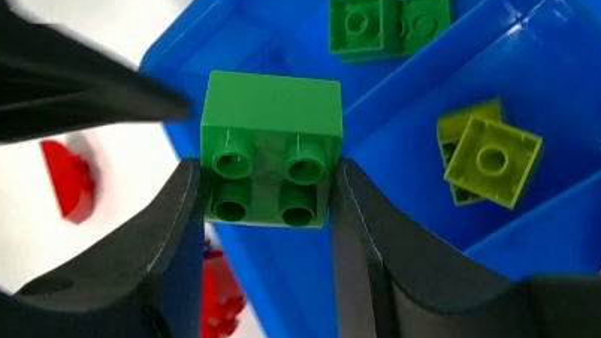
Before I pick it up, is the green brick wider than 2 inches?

no

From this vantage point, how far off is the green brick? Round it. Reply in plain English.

Looks like 5 inches.

